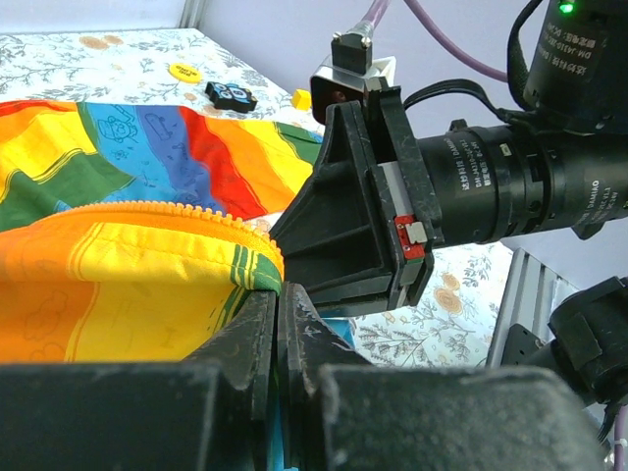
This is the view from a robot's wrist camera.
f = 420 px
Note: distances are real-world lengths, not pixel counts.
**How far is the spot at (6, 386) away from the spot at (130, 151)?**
0.46 m

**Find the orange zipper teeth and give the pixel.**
(166, 210)

